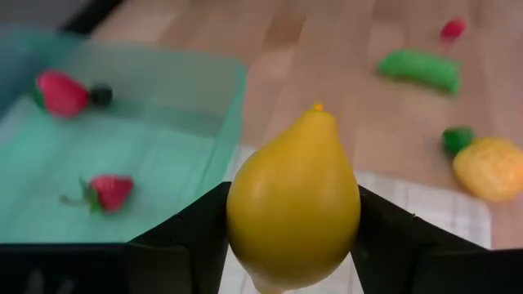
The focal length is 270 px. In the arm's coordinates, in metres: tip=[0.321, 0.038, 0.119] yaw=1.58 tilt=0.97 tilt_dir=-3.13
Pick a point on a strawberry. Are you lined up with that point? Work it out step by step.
Strawberry: pixel (108, 189)
Spot straight below the gripper: (288, 195)
Offset right in the image ≈ -0.138 m
Offset up in the image ≈ 0.050 m
Image right, in the arm's axes = (cos(yaw), sin(yaw)) = (cos(1.58), sin(1.58)) = (-0.009, 1.000)
Image up, in the arm's axes = (-sin(yaw), cos(yaw)) = (-1.000, -0.009)
Move = offset right × image right + offset up × image up = -0.138 × (-0.009, 1.000) + 0.050 × (-1.000, -0.009) = (-0.049, -0.138) m
Target = tip + move = (0.321, 0.038) + (-0.049, -0.138) = (0.272, -0.100) m
Distance to move = √((-0.049)² + (-0.138)²) = 0.146 m
Lined up (within 0.02 m)? 0.146 ≥ 0.02, so no
